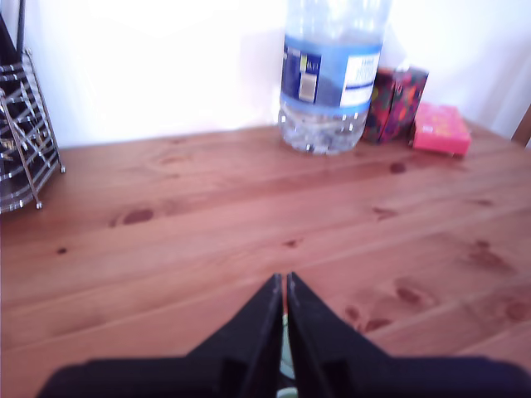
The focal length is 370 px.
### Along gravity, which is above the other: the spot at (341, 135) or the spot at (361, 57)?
spot at (361, 57)

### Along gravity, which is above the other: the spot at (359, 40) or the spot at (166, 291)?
spot at (359, 40)

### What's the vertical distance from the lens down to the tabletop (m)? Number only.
0.288

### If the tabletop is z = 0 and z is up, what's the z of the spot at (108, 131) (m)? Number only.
0.022

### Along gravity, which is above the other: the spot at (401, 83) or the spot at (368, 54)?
spot at (368, 54)

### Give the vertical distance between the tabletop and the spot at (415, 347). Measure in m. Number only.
0.000

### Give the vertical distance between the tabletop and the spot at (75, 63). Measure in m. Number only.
0.131

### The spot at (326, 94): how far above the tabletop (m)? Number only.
0.108

